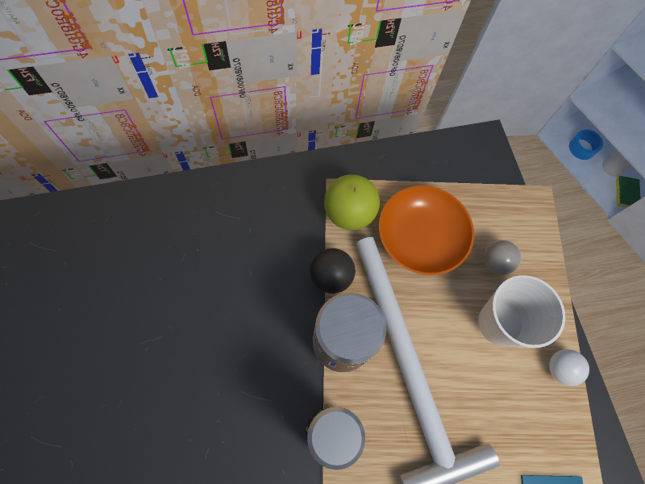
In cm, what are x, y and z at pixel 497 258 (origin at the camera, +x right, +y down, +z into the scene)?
(22.1, 2.1, 59.3)

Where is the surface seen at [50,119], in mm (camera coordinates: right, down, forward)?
(-469, -210, 811)

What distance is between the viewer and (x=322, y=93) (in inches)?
35.48

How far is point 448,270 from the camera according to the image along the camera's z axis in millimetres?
599

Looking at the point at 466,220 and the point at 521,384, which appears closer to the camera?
the point at 521,384

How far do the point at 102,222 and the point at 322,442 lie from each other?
415 millimetres

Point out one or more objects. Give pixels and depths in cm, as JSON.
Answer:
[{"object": "ball", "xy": [332, 270], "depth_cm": 56.1}, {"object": "hammer", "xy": [420, 390], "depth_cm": 54.8}, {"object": "cup", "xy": [522, 314], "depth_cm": 59.8}]

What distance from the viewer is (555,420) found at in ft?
1.86

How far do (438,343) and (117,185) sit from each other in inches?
18.84

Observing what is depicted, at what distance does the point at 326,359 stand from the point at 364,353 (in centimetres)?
5.3

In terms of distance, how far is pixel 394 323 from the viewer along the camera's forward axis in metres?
0.57

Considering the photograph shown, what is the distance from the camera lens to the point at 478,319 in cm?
60.4

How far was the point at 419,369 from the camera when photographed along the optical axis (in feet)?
1.83

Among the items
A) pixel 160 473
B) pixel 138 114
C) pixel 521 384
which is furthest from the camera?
pixel 138 114

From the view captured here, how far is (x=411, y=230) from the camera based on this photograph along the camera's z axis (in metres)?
0.64

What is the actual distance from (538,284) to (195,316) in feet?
1.36

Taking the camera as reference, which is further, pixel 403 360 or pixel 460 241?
pixel 460 241

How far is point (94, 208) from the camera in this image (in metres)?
0.64
